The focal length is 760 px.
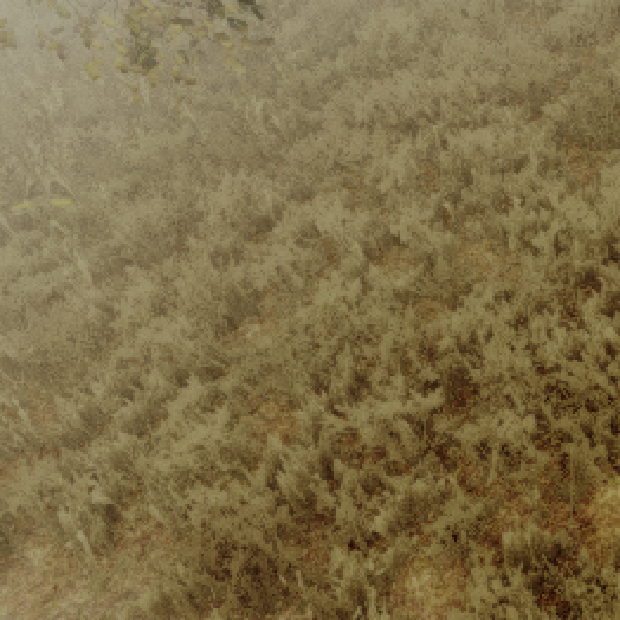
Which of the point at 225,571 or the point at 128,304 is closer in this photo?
the point at 225,571

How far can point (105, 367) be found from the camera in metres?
6.27

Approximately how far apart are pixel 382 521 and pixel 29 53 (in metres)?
10.1

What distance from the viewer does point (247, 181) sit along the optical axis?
681 cm

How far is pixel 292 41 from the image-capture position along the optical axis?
29.2 ft

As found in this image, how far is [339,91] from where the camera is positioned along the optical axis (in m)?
7.80

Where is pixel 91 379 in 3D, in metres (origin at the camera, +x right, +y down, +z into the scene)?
(-1.56, 0.46, 6.22)

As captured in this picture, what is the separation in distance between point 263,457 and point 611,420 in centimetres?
202

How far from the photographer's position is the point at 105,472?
209 inches

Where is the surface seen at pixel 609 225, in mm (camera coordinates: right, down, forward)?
(2077, -577, 4955)

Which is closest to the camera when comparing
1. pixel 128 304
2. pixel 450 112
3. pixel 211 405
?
pixel 211 405

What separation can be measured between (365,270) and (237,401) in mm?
1358

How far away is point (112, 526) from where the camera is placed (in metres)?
5.34

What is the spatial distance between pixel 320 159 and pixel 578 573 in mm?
4293

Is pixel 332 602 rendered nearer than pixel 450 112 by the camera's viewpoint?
Yes

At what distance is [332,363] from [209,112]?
4.32 metres

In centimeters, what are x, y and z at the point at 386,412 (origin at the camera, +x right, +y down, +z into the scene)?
(45, 54, 428)

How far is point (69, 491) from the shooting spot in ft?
17.6

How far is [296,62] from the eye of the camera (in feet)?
27.7

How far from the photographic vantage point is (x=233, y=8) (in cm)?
662

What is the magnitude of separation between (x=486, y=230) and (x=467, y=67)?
203 centimetres

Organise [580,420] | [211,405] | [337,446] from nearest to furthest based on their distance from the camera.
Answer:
1. [580,420]
2. [337,446]
3. [211,405]

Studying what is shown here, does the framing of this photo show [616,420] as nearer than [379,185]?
Yes
